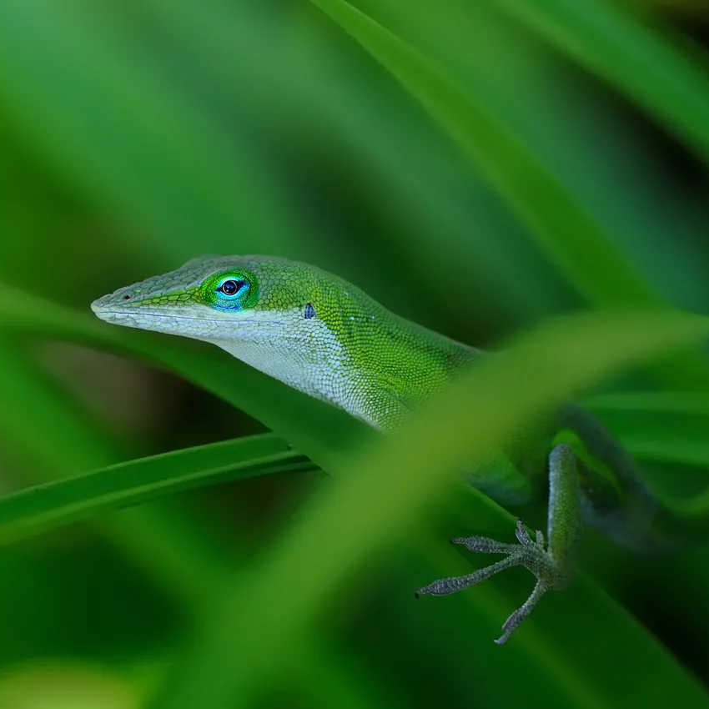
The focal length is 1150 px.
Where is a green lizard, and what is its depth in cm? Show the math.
Position in the image: (398, 384)
Opposite edges: (170, 273), (653, 545)
Apparent size = sqrt((653 - 170)**2 + (545 - 273)**2) = 554 px
Real size ~ 4.2 cm
Distance from the camera = focal length * real size / apparent size = 1150 * 4.2 / 554 = 8.7 cm
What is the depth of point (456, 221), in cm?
10.5
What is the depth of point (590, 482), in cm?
8.8
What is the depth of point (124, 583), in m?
0.111
